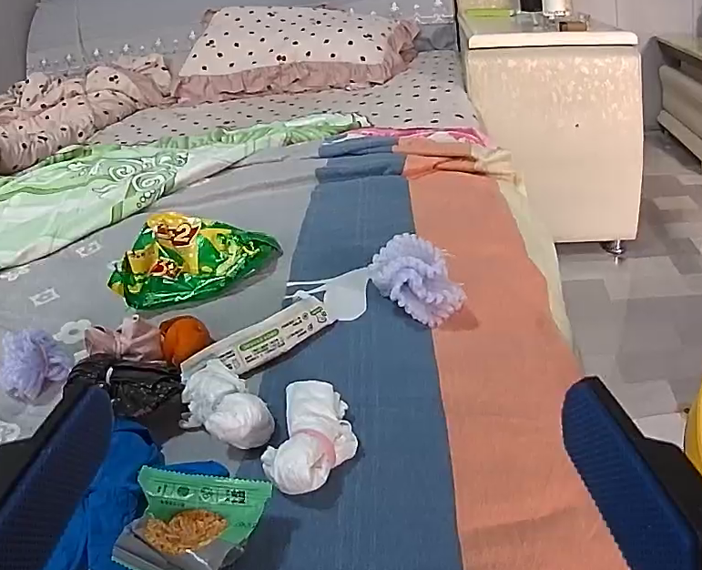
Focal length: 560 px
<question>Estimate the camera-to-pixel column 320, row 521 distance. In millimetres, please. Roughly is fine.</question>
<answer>Roughly 295 mm.</answer>
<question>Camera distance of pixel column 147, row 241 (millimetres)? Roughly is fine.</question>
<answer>Roughly 555 mm.</answer>
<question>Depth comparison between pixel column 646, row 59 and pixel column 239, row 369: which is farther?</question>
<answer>Pixel column 646, row 59.</answer>
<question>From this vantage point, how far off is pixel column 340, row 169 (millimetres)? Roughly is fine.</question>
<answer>Roughly 777 mm.</answer>
